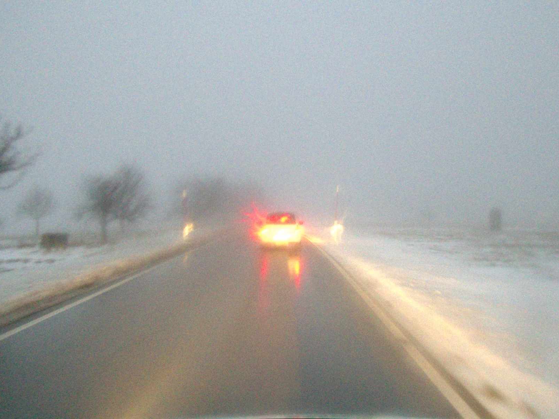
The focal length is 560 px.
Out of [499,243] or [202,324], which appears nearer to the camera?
[202,324]

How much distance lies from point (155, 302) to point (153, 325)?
6.39ft

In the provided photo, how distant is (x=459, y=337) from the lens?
679 cm

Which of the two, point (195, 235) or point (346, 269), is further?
point (195, 235)

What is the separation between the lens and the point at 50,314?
27.4 ft

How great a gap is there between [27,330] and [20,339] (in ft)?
1.24

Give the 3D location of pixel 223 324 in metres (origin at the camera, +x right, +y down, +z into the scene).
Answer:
(-0.76, 1.47, 7.61)

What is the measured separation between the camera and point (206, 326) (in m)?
7.30

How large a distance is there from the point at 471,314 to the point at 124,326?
4779 mm

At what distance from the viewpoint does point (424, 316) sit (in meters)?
7.97

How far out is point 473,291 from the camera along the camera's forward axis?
35.6 ft

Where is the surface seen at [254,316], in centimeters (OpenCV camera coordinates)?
(-35, 144, 800)

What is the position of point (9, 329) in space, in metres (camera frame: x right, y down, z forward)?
(-3.43, 1.45, 7.31)

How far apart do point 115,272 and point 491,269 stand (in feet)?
31.6

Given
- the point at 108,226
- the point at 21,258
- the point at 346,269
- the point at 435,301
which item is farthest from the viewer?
the point at 108,226

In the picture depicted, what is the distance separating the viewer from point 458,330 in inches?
278

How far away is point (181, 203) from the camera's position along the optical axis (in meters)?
25.4

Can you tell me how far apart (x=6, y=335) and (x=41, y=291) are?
284cm

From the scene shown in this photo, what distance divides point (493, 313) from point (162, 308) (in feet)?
16.2

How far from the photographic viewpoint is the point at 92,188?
30276mm

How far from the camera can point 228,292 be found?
10.3 meters

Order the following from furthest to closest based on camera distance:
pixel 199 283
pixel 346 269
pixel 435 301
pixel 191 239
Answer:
pixel 191 239 > pixel 346 269 > pixel 199 283 > pixel 435 301

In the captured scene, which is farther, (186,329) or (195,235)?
(195,235)
